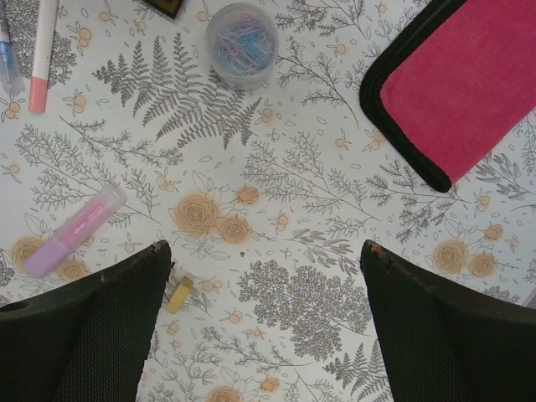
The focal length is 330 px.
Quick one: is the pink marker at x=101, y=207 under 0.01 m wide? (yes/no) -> no
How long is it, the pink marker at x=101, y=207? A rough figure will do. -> around 0.12 m
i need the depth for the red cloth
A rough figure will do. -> around 0.33 m
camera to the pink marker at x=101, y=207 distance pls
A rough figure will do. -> around 0.31 m
